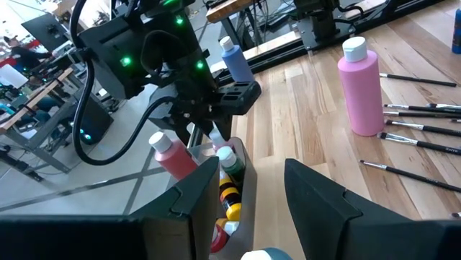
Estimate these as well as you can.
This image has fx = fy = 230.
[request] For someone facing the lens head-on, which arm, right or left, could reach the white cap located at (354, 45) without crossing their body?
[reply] left
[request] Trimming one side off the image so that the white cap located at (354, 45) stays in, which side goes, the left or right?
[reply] left
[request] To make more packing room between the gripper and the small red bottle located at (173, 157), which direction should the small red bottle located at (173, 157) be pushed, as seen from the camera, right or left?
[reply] left
